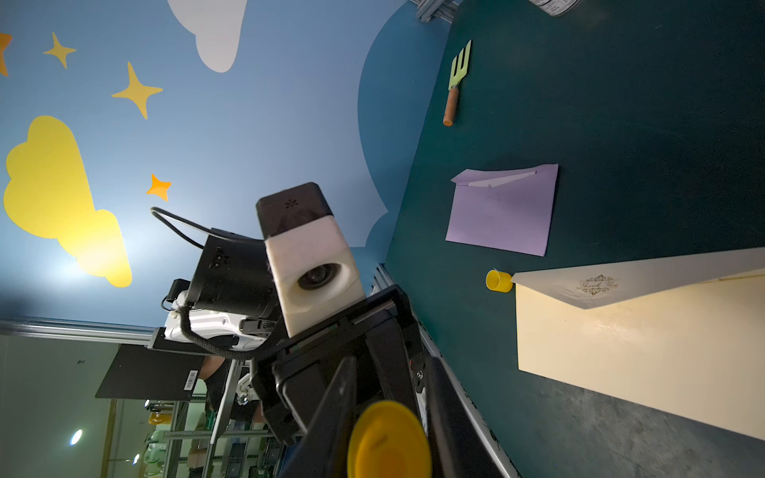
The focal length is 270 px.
Select the object farther from the gripper's fingertips: the purple envelope at (503,201) or the cream envelope at (649,332).
A) the purple envelope
B) the cream envelope
=> A
To put the cream envelope at (649,332) where the yellow cap at (389,450) is, should it go right or left in the photo?
A) right
B) left
=> B
With the yellow cap at (389,450) as the destination, does the purple envelope at (503,201) travel closer to the camera or farther from the camera?
A) farther
B) closer
=> B
